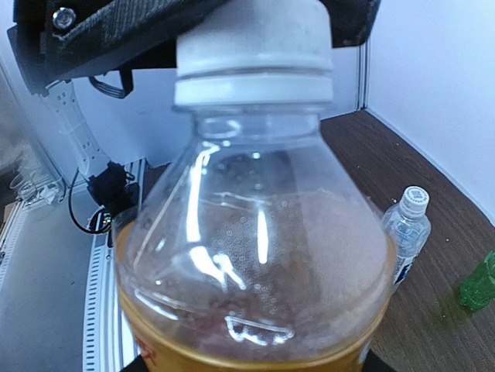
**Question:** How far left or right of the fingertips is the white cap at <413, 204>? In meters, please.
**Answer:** 0.166 metres right.

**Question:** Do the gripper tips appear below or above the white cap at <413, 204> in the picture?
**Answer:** Below.

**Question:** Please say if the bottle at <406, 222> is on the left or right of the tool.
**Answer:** Right.

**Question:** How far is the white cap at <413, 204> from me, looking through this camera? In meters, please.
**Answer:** 0.237 metres.

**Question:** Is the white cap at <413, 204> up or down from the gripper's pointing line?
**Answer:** Down.

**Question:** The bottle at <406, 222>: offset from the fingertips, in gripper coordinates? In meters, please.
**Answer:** 0.169 metres right, 0.054 metres down, 0.154 metres forward.

